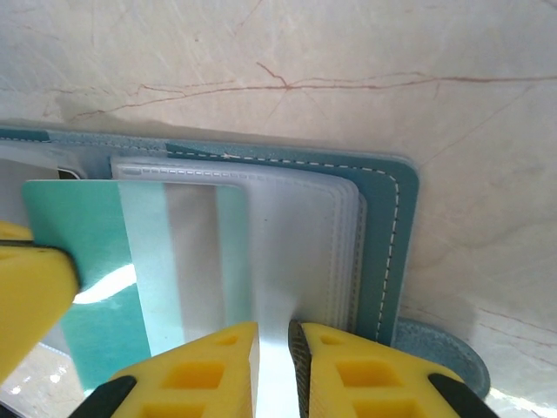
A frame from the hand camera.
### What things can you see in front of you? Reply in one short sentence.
I see a blue-green card holder with clear plastic sleeves, a teal card with a grey stripe, and yellow gripper fingers on a marble-like surface.

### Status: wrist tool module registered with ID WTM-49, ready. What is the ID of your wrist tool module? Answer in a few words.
WTM-49

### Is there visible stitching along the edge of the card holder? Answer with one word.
Yes

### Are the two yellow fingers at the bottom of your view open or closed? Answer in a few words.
Nearly closed, with a narrow gap.

### Quick one: depth of the teal card at (87, 252)? Roughly is fine. Say it as you would aloud.
ten centimetres

